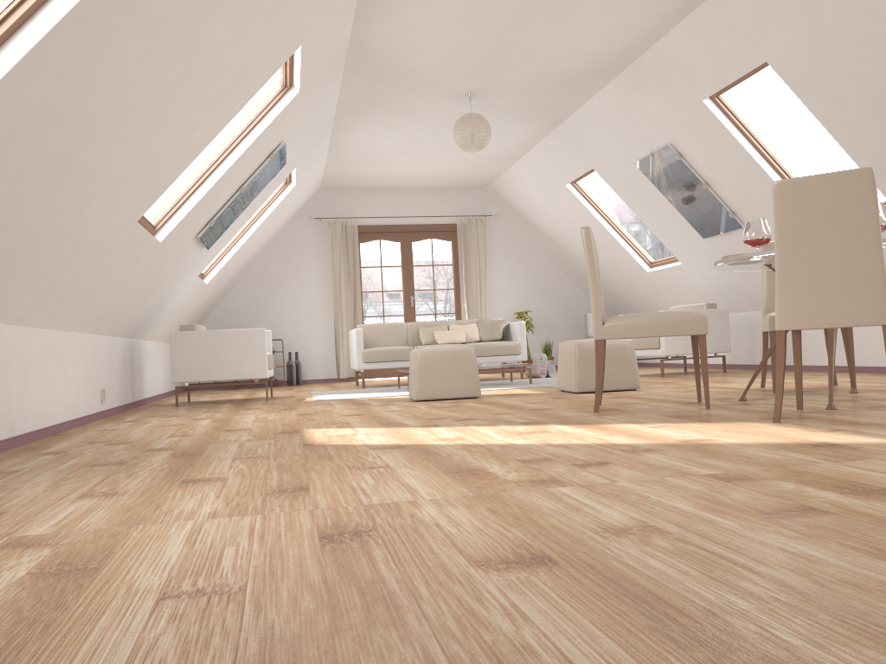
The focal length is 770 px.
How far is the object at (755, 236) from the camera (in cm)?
390.0
